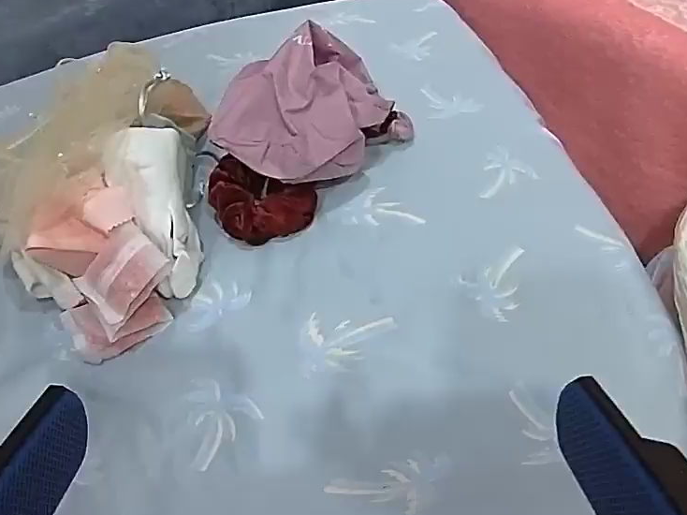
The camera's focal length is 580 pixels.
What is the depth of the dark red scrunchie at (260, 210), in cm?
36.3
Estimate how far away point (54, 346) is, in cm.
32.0
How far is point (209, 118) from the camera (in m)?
0.447
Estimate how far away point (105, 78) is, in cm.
36.4
